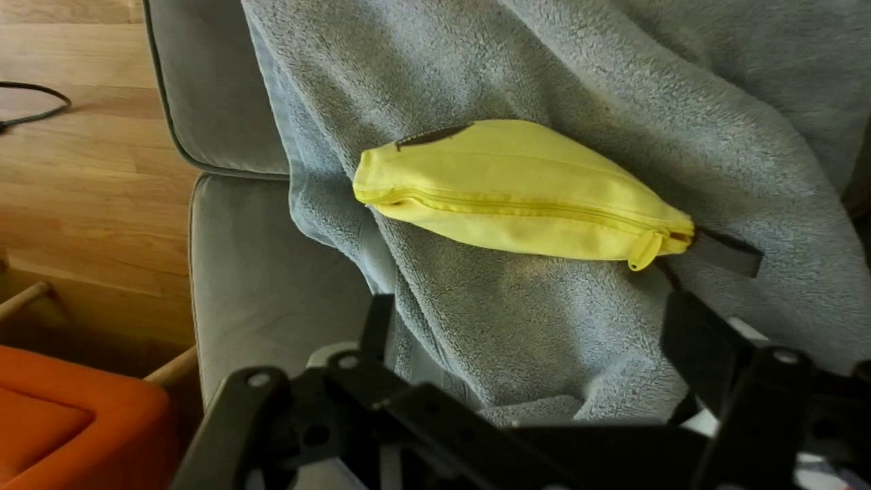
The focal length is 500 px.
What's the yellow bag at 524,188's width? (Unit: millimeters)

81 millimeters

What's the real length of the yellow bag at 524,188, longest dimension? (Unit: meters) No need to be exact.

0.19 meters

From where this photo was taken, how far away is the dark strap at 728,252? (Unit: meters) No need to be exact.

0.26 meters

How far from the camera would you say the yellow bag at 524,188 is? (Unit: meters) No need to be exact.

0.29 meters

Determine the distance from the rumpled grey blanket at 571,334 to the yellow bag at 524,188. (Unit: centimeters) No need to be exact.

12 centimeters

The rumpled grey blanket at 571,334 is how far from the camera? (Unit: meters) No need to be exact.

0.34 meters

